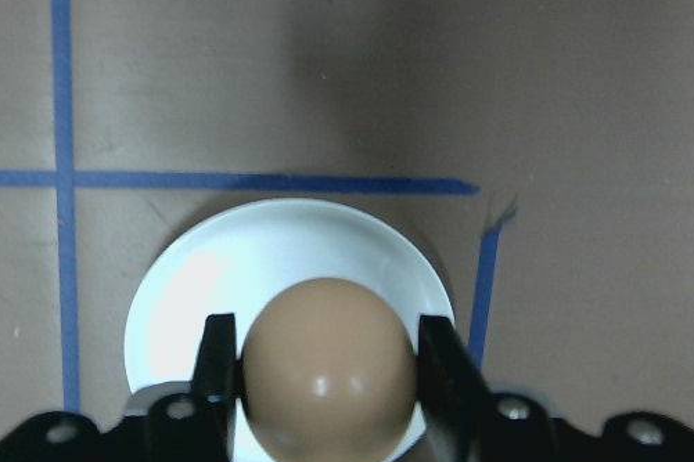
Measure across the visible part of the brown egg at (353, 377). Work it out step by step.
Actual size ≈ 3.7 cm
Edges: (244, 377), (414, 377)
Size in the image = 414 − 244 = 170 px
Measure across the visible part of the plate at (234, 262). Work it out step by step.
Actual size ≈ 15.4 cm
Edges: (130, 306), (427, 262)
Size in the image = √((427 − 130)² + (306 − 262)²) = 300 px
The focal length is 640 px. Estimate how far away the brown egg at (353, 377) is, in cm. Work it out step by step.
Depth = focal length × actual size ÷ size in the image = 640 × 3.7 ÷ 170 = 13.9 cm
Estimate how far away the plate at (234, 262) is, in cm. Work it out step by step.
Depth = focal length × actual size ÷ size in the image = 640 × 15.4 ÷ 300 = 32.9 cm
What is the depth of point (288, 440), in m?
0.13
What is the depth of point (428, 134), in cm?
31.9
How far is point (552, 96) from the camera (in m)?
0.31
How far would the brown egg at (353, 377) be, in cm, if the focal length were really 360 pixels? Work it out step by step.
Depth = focal length × actual size ÷ size in the image = 360 × 3.7 ÷ 170 = 7.8 cm
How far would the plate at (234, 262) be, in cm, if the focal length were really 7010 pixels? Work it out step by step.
Depth = focal length × actual size ÷ size in the image = 7010 × 15.4 ÷ 300 = 359.8 cm
